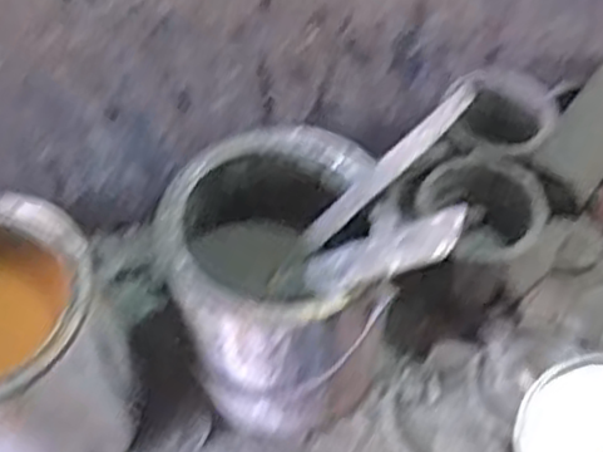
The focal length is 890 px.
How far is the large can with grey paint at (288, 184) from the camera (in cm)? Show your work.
Endpoints: (276, 126), (276, 438)
Physical span ≈ 24.2 cm
Apparent span = 438 − 126 = 312 px
Distance from the camera = focal length × physical span / apparent span = 890 × 24.2 / 312 = 69.0 cm
